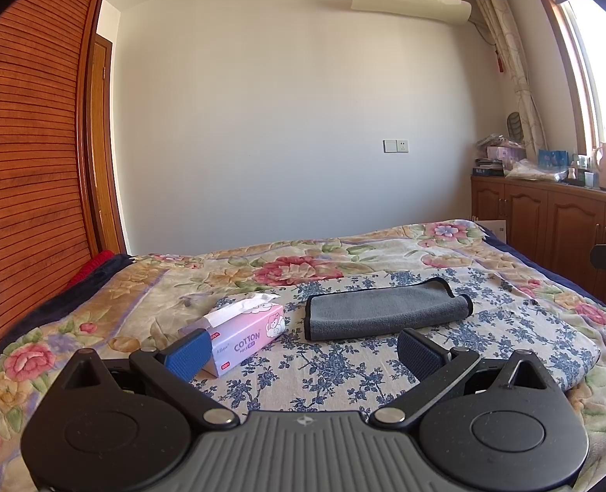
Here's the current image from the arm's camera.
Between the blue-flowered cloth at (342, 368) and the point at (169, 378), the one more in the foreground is the point at (169, 378).
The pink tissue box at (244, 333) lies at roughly 0.394 meters from the camera.
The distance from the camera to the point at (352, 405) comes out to 0.288 meters.
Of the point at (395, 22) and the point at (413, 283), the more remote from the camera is the point at (395, 22).
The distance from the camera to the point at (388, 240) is 1.023 meters.
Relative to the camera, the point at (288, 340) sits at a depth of 0.448 meters.
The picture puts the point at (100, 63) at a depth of 1.330 meters.
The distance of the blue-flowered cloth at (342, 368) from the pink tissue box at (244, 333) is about 0.146 meters.
